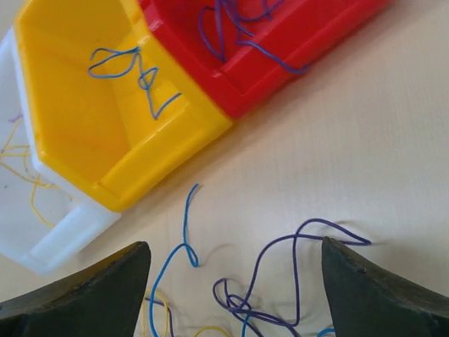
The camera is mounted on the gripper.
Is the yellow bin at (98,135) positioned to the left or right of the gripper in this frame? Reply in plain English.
Left, no doubt.
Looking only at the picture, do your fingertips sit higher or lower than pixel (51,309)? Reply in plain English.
The fingertips are higher in the picture.
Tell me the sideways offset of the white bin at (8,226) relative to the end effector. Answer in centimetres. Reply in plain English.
It comes to 20.7 cm to the left.
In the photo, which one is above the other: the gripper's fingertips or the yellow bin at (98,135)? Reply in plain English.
In the photo, the yellow bin at (98,135) is above the gripper's fingertips.
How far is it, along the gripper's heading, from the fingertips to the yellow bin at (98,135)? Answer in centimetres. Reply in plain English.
13.2 cm.
